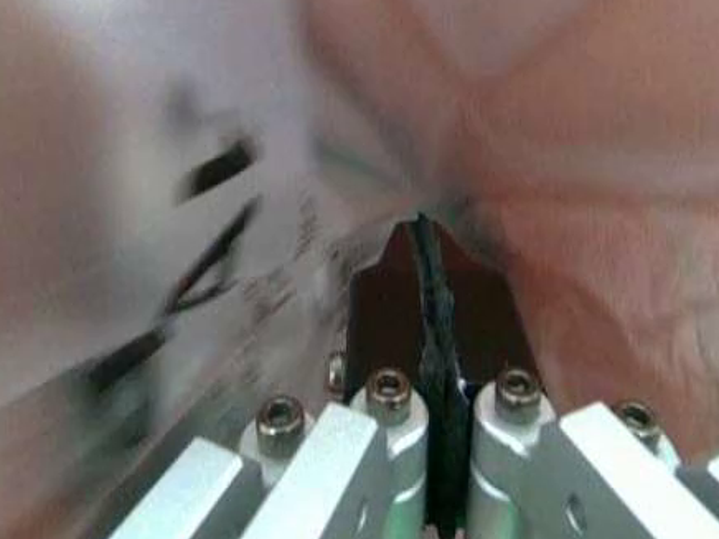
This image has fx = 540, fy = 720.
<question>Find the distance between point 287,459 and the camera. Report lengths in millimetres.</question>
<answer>around 87 millimetres</answer>
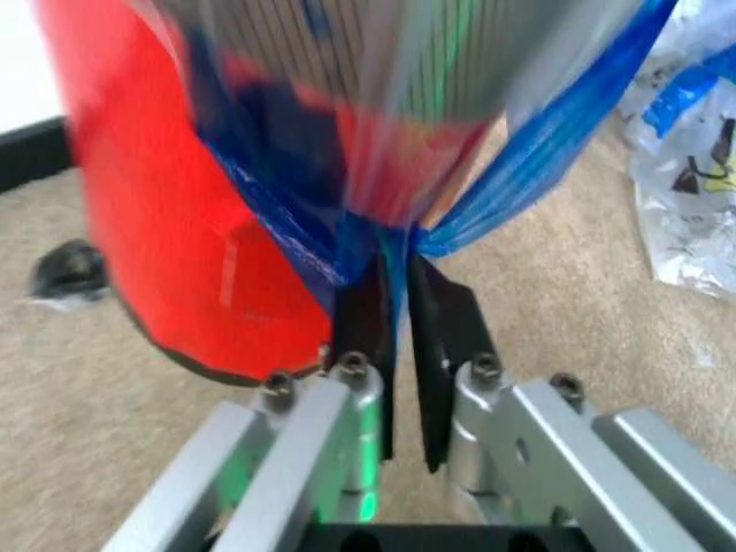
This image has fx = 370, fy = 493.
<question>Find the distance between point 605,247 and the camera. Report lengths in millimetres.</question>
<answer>around 545 millimetres</answer>
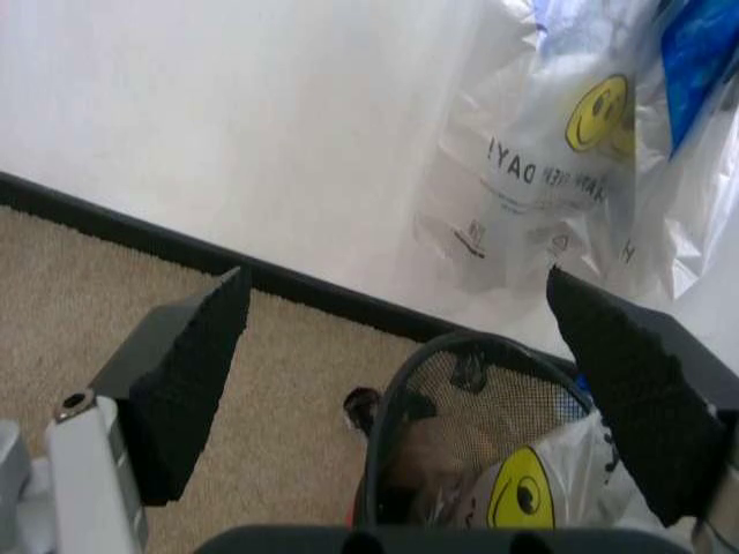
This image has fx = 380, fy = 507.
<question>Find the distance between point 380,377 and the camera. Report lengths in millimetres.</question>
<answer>around 593 millimetres</answer>
